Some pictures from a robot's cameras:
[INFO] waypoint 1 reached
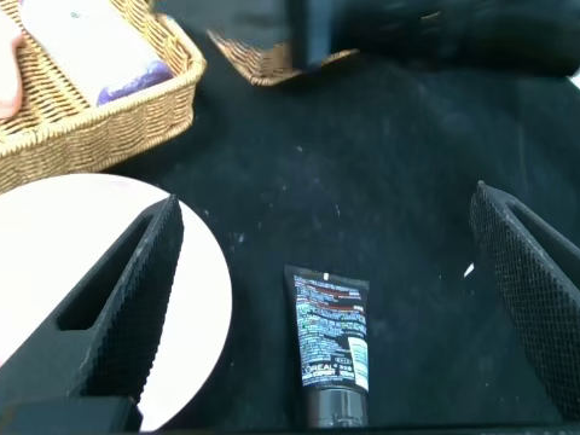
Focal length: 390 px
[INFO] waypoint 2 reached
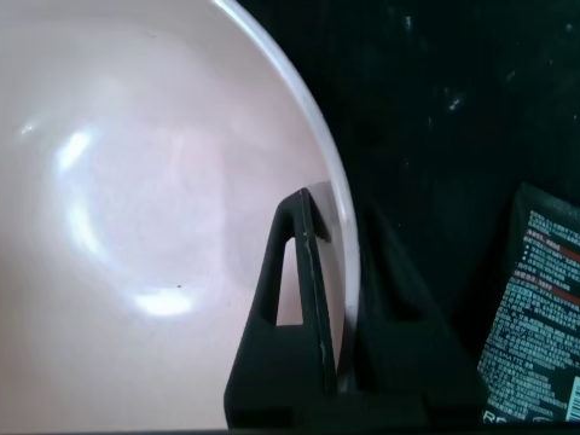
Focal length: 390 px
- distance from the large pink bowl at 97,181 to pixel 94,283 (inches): 1.6
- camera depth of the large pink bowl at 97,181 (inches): 5.5
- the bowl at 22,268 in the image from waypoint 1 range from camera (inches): 9.3
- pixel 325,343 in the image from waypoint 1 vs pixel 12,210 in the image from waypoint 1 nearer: pixel 12,210 in the image from waypoint 1
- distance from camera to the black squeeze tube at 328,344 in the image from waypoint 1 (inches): 10.7
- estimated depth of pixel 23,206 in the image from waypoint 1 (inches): 8.5
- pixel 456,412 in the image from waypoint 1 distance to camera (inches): 12.1
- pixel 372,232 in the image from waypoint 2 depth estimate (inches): 3.6
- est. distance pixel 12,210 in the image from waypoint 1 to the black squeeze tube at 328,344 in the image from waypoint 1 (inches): 8.2
